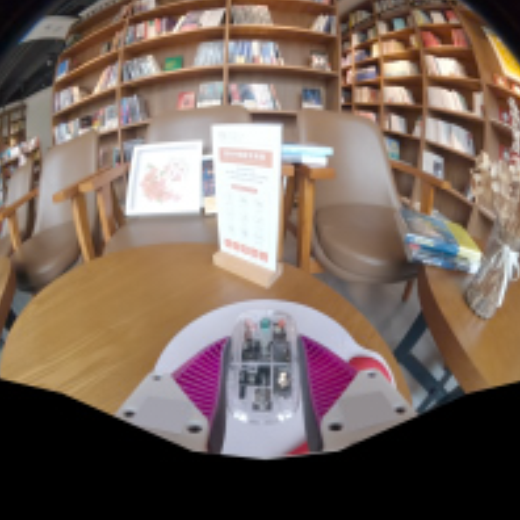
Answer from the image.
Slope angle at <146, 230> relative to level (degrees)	1
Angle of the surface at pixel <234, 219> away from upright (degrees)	1
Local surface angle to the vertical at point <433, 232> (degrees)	87
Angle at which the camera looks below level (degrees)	35
